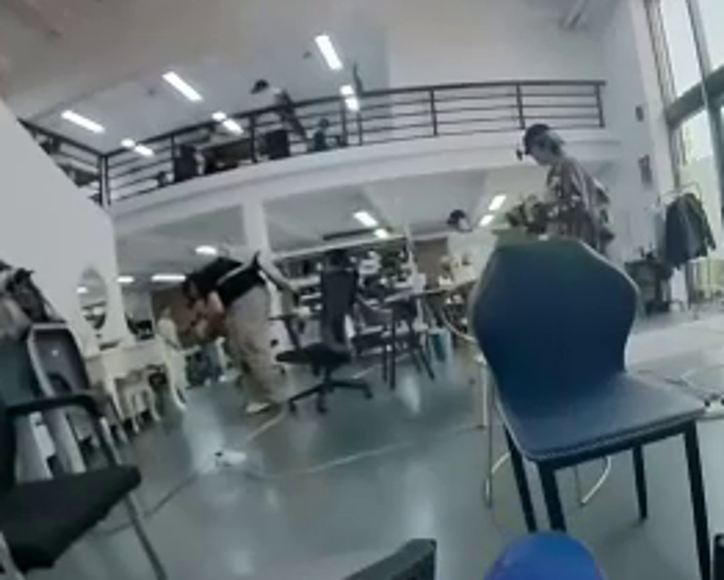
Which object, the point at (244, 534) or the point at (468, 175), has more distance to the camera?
The point at (468, 175)
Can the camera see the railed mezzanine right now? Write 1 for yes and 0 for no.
1
